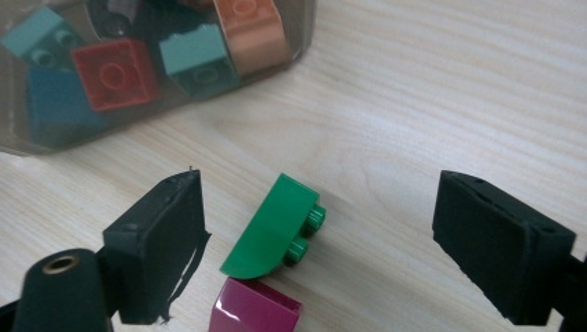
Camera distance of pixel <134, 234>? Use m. around 0.06 meters
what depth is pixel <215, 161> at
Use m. around 0.17 meters
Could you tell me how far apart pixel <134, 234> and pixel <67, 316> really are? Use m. around 0.02 meters
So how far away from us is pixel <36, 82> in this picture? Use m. around 0.13 meters
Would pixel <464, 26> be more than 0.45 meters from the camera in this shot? no
